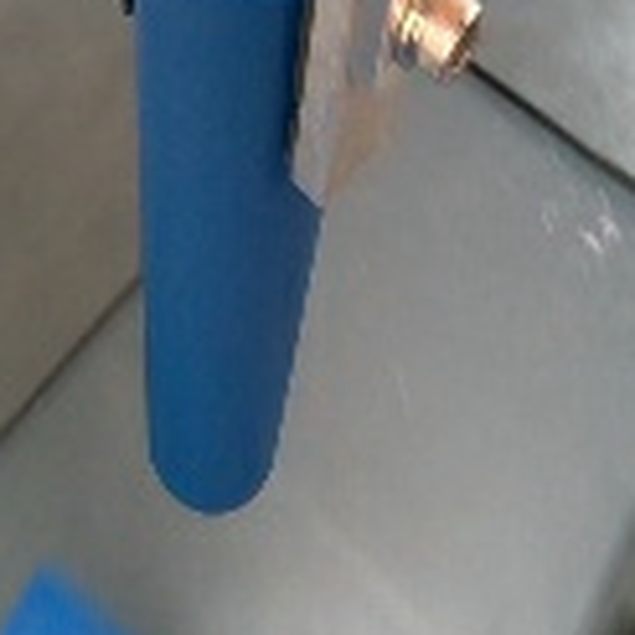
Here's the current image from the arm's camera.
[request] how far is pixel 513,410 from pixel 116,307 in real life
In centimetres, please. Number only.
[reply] 21.2
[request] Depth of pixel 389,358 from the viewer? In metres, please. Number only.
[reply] 0.444
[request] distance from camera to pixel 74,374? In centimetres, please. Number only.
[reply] 41.4
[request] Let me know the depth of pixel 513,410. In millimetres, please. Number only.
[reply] 441
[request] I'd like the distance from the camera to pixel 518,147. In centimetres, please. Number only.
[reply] 51.9
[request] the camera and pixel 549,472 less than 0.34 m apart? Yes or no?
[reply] no
